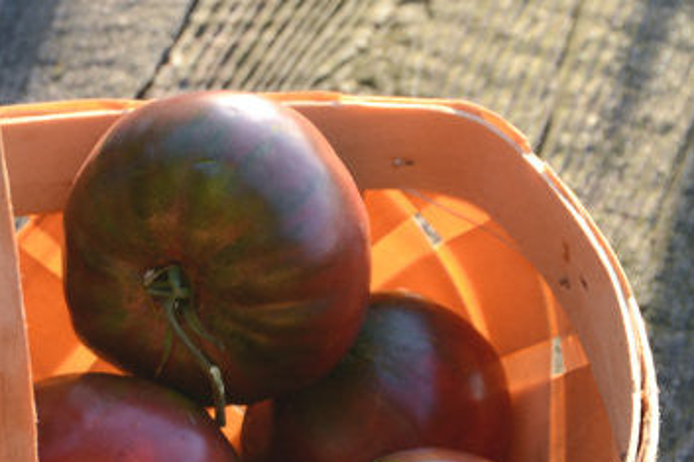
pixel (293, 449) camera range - 60.5 cm
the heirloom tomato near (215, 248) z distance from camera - 55.7 cm
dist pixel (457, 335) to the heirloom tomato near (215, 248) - 8.6 cm
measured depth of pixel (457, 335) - 60.5 cm
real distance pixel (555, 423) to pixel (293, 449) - 7.2 cm
